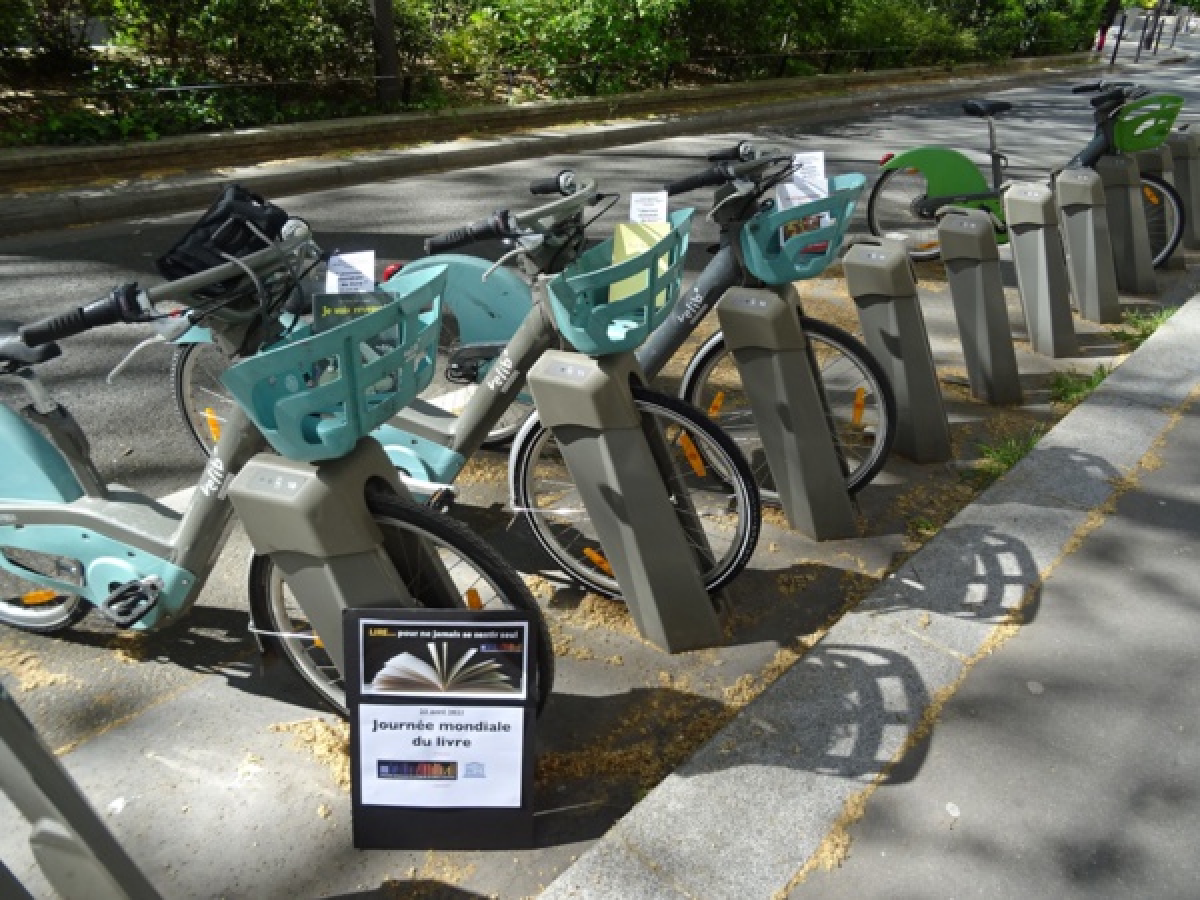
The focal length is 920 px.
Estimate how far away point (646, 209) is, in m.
3.105
